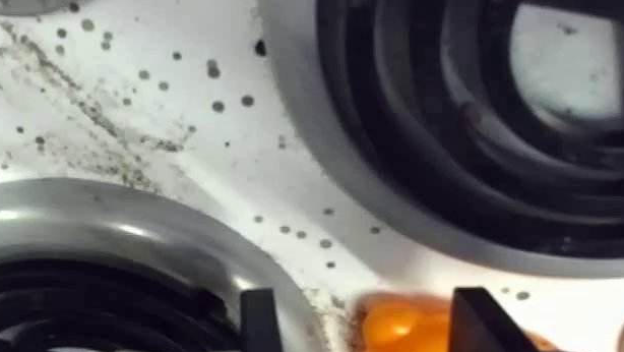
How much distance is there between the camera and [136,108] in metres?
0.170

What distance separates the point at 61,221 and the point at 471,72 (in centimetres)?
10.3

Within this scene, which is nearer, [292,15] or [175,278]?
[292,15]

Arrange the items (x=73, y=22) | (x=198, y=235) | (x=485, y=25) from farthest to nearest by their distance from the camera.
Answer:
1. (x=198, y=235)
2. (x=73, y=22)
3. (x=485, y=25)

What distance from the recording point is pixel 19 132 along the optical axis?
176 mm

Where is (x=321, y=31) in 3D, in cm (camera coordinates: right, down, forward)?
(0.1, -2.6, 14.1)

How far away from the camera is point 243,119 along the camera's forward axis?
0.555 feet

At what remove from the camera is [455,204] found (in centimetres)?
15.9

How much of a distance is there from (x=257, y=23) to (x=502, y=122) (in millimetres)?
52

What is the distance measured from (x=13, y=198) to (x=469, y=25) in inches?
4.59

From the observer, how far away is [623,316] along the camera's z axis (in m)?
0.196

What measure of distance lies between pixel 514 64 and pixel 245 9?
0.175ft

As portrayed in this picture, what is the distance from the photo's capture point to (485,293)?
0.538 ft

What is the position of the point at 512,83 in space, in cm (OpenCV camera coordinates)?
(3.6, -1.6, 14.0)

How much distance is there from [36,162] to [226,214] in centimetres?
4.9

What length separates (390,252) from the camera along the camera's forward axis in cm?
19.0

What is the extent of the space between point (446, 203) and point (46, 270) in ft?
0.333

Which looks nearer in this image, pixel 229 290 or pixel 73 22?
pixel 73 22

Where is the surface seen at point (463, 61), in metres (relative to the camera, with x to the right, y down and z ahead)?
(0.027, -0.021, 0.142)

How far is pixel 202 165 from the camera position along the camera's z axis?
0.178m

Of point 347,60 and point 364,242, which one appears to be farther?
point 364,242

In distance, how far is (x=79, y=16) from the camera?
6.17 inches

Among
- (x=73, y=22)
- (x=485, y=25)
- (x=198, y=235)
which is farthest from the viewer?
(x=198, y=235)
